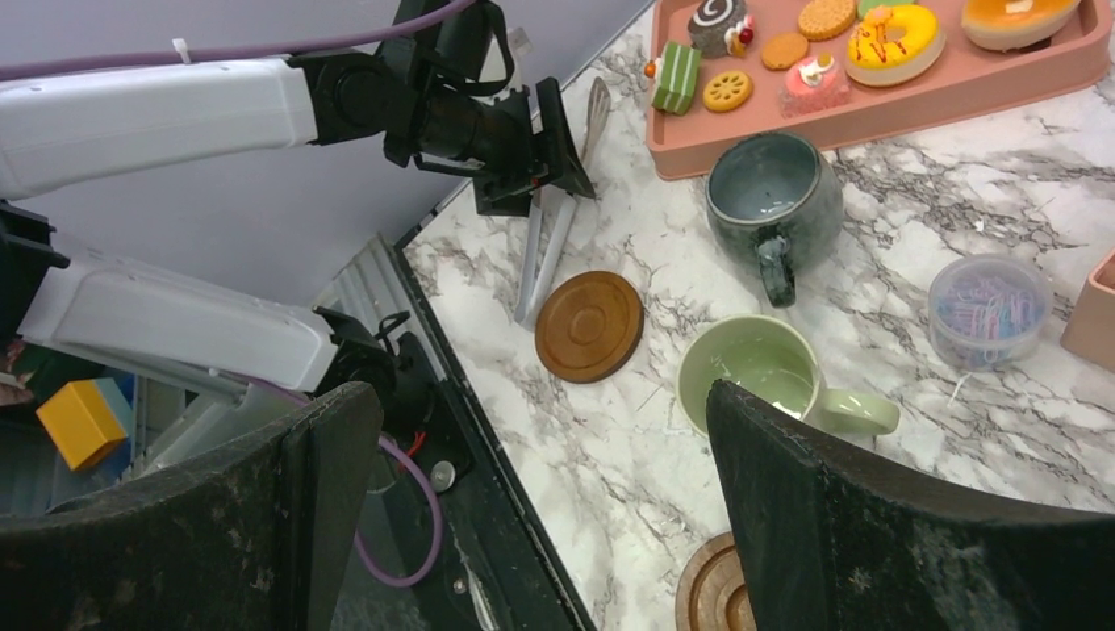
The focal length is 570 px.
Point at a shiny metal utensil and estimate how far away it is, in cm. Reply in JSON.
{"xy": [531, 283], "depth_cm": 59.9}
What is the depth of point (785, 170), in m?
0.414
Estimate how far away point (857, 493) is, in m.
0.074
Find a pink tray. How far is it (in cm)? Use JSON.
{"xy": [977, 82], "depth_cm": 40.7}
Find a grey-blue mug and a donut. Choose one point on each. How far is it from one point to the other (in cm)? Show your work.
Grey-blue mug: pixel (772, 189), depth ≈ 42.0 cm
Donut: pixel (896, 42), depth ≈ 43.5 cm
Difference in the image plane ≈ 15.6 cm
Depth difference = 43.5 - 42.0 = 1.5 cm
Total distance = sqrt(difference in the image plane^2 + depth difference^2) = sqrt(15.6^2 + 1.5^2) = 15.7 cm
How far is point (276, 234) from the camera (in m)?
0.716
